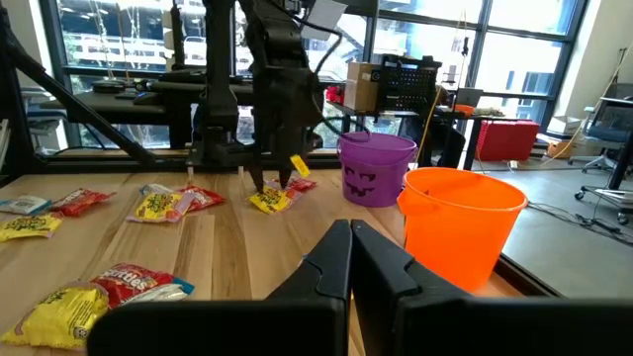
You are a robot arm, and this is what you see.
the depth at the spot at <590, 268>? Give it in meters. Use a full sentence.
The spot at <590, 268> appears at a camera distance of 2.008 m.

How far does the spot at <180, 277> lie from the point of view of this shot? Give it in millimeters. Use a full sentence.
In this image, the depth of the spot at <180, 277> is roughly 372 mm.

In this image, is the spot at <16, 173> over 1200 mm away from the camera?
nope

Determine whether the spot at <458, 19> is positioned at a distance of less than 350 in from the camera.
yep

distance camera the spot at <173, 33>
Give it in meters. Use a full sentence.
Measured from the camera, the spot at <173, 33> is 2.356 m away.

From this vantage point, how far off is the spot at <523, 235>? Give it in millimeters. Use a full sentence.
The spot at <523, 235> appears at a camera distance of 2368 mm.

